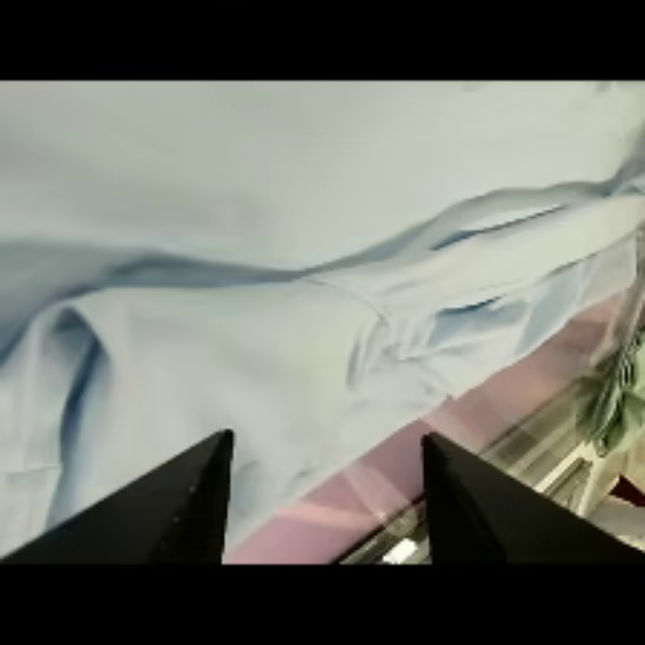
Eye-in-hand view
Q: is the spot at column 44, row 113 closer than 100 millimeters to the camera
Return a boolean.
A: False
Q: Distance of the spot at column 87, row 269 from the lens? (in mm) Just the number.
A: 236
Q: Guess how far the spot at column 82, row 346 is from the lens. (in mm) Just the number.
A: 245
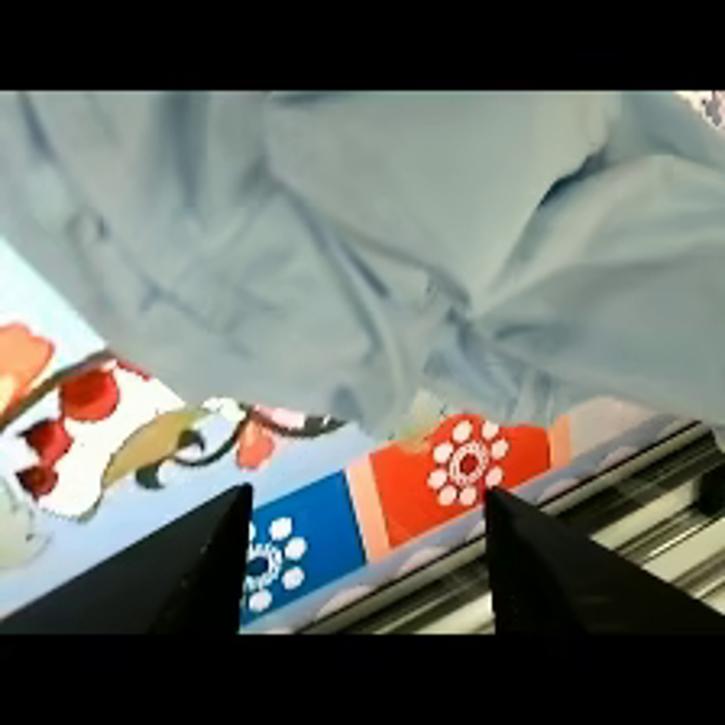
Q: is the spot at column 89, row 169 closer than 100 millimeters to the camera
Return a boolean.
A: False
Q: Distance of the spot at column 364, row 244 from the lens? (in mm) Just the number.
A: 373
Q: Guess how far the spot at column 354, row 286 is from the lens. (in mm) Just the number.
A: 379
